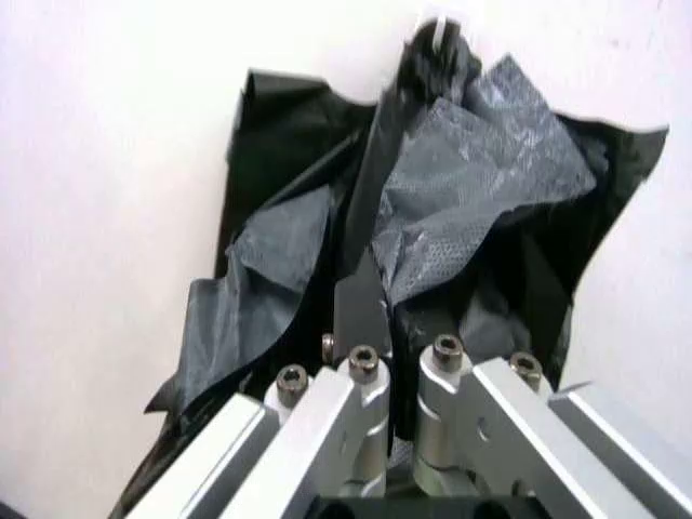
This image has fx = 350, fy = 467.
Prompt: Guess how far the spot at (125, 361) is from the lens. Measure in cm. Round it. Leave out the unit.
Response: 43

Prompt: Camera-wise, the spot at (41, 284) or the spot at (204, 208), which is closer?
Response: spot at (204, 208)

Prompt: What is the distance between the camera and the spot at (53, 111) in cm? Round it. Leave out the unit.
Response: 43

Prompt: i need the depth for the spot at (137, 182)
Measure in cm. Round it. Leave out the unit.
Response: 41

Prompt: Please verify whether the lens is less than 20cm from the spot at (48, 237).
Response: no

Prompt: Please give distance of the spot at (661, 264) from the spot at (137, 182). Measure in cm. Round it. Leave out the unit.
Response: 54

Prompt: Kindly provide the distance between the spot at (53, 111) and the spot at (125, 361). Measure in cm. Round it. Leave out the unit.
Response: 25

